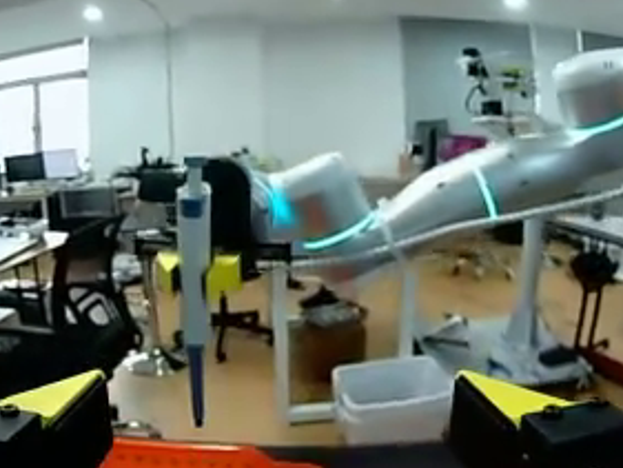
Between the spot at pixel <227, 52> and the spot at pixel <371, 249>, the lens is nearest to the spot at pixel <371, 249>.
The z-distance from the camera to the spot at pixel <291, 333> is 2.31 meters.
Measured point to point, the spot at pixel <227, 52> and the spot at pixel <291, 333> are 3.58 meters apart.
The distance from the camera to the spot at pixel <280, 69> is 4.93 meters.
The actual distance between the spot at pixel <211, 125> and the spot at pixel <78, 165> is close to 1.68 meters.
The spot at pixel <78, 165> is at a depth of 4.99 meters.
